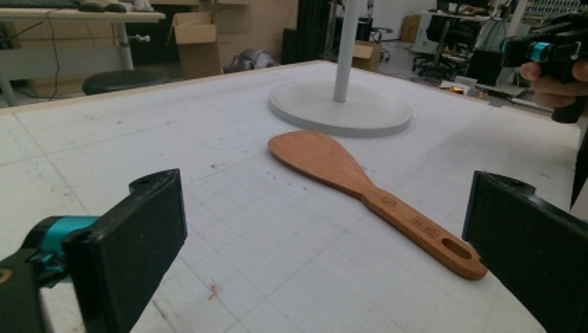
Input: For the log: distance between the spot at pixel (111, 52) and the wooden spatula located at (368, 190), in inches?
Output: Approximately 80 inches.
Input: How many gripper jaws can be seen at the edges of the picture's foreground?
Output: There are two gripper jaws in the foreground.
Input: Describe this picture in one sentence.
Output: A gripper's two black jaws are open around a wooden spatula lying on a white tabletop, with a round-based stand behind it and a cluttered workroom in the background.
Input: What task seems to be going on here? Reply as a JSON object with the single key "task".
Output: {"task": "reaching to pick up the wooden utensil from the table"}
